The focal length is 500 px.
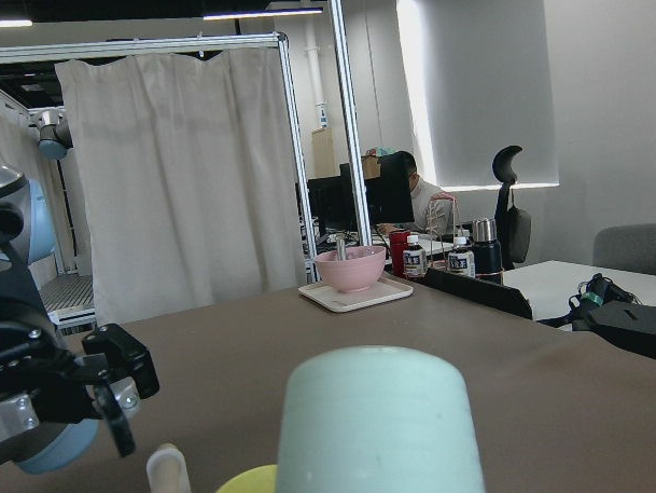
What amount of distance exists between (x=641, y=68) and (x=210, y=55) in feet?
7.265

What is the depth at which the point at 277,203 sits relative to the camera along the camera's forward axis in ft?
6.622

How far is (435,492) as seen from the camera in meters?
0.122

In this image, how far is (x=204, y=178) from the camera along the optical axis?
1.963m

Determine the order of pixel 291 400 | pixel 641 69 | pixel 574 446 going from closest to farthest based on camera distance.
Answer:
pixel 291 400, pixel 574 446, pixel 641 69

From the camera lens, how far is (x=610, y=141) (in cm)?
284.1

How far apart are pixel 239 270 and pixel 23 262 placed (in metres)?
1.707

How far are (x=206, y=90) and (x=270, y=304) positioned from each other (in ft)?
3.455

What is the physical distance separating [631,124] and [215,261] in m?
2.345

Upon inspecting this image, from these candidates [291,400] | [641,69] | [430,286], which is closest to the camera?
[291,400]

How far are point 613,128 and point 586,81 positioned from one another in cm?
34.6

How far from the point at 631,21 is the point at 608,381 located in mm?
2706

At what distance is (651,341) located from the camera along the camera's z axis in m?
0.724

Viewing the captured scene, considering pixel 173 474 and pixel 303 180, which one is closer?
pixel 173 474

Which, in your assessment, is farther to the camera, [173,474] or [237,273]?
[237,273]

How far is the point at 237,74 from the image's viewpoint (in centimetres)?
196.1

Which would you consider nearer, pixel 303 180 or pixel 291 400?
pixel 291 400

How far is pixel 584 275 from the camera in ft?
5.013

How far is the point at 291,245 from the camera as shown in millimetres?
2052

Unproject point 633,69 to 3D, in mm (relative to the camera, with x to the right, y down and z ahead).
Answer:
(1641, -949, 2649)

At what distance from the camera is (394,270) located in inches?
58.09

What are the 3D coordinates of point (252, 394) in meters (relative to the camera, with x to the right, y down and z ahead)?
(-0.117, 0.228, 0.771)

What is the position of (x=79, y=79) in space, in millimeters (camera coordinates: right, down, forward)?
(-904, -607, 1818)
